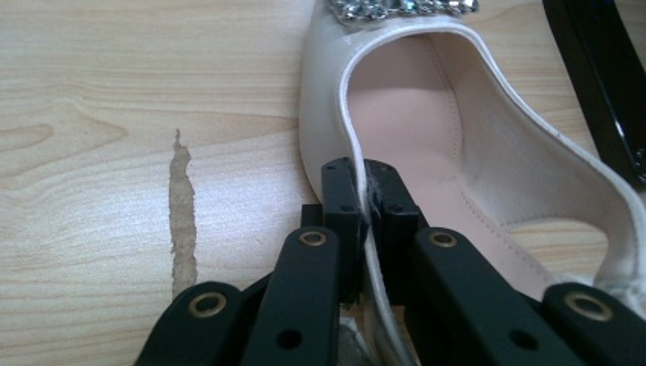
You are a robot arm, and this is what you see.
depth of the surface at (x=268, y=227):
132 millimetres.
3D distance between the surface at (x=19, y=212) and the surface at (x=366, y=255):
121 millimetres.
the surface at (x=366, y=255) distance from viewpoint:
86 millimetres.
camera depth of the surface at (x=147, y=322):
114 millimetres.
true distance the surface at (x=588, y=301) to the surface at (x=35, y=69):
186 millimetres.
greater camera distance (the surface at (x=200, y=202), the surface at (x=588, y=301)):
The surface at (x=200, y=202).
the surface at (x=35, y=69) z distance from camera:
128 millimetres.
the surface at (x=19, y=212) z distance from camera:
114 millimetres.
